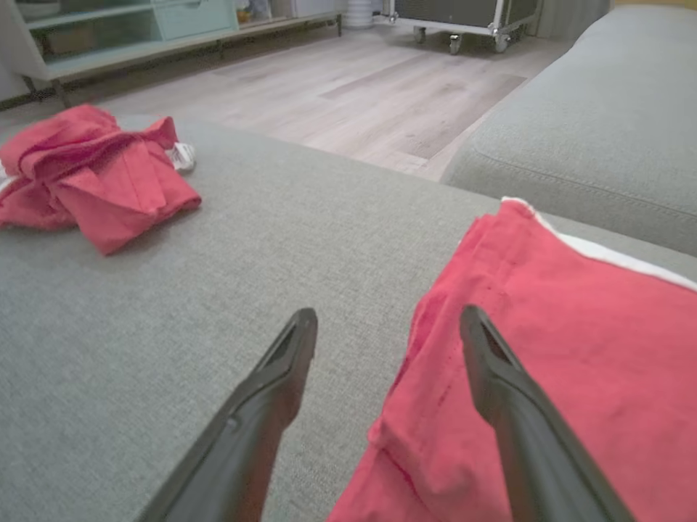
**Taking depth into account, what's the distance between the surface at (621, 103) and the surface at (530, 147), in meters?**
0.203

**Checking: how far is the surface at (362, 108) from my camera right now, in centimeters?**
159.0

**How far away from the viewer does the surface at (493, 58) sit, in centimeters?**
221.3

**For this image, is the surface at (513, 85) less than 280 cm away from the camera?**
Yes.

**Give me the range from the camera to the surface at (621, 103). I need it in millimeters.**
511

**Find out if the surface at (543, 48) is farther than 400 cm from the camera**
No.

